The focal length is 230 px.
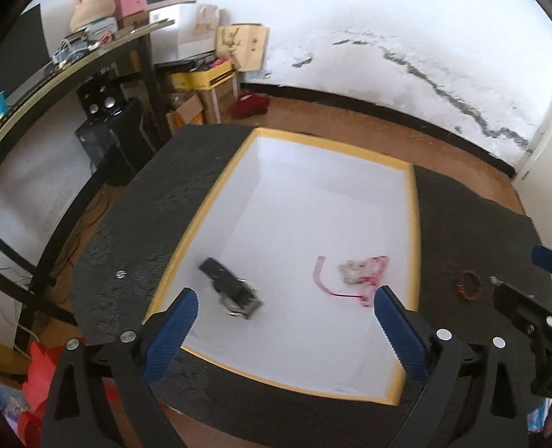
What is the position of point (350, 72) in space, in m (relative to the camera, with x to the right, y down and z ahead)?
(0.485, -1.005, 1.181)

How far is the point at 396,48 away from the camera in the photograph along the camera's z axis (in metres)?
0.917

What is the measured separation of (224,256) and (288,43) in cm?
148.8

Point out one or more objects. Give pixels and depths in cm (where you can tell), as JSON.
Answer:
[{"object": "dark mat", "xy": [143, 208], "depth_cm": 37.5}, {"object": "copper-coloured ring bracelet", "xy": [468, 286]}, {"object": "black watch", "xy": [231, 285], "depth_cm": 23.8}, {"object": "yellow box", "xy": [415, 227], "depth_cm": 22.4}]

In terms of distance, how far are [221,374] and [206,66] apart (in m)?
1.302

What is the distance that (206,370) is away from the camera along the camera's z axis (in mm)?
233

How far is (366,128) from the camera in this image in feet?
4.242

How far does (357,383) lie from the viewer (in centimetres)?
21.8

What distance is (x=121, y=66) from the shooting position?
0.800 m

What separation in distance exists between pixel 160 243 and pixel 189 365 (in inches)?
7.75

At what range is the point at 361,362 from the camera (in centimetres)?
23.5

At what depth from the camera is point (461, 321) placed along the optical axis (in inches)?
9.79

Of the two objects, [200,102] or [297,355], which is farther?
[200,102]

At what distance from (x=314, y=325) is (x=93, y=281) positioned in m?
0.377

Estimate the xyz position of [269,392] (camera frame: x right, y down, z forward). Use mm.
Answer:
(-9, 206, 218)

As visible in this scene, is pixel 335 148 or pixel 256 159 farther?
pixel 256 159

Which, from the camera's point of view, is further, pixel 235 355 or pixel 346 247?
pixel 346 247

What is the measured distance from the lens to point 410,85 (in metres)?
1.081
